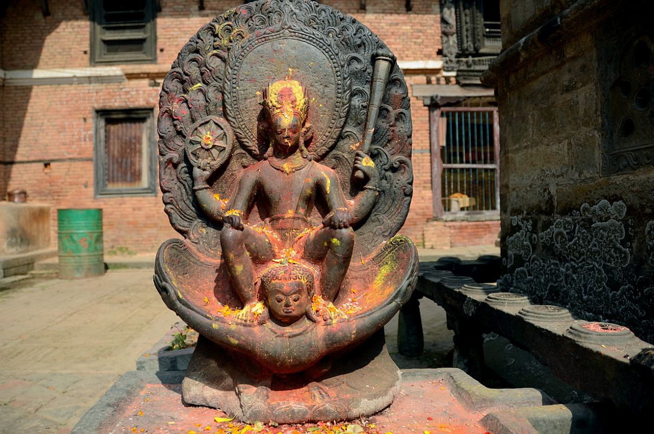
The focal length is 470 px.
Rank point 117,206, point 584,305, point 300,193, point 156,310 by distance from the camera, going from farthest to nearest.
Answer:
point 117,206, point 156,310, point 584,305, point 300,193

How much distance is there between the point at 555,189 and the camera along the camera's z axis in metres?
3.96

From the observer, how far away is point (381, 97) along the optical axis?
3.26 metres

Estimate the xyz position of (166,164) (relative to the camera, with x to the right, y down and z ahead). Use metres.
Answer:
(-1.08, -0.36, 3.19)

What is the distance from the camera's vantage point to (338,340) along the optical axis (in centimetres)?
249

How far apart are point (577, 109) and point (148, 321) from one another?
17.9 feet

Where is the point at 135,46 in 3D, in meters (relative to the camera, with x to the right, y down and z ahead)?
(-4.62, -4.12, 11.43)

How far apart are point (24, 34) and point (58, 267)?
19.4 ft

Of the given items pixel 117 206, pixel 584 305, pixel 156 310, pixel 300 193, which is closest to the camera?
pixel 300 193

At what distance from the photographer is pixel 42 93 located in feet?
36.6

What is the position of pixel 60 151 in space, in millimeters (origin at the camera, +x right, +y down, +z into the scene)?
(-6280, -1538, 11141)

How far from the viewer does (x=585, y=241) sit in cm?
361

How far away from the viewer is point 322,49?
325 cm

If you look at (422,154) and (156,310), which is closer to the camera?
(156,310)

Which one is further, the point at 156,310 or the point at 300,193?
the point at 156,310

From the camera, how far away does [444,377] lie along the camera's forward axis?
3084mm

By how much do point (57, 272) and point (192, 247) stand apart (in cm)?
840

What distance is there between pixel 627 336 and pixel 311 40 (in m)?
2.67

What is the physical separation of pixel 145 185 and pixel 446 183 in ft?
23.7

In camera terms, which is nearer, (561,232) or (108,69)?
(561,232)

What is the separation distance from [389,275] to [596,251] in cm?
172

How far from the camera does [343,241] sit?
263cm

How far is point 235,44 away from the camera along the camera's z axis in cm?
324
